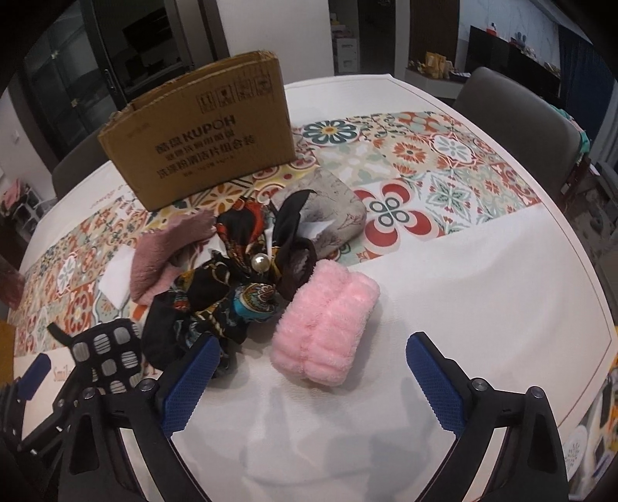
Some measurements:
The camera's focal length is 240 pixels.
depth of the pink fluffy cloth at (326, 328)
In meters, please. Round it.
It's roughly 0.14m from the lens.
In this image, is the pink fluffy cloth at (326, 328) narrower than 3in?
yes
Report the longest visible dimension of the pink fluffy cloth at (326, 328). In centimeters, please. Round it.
Somewhere around 8cm.
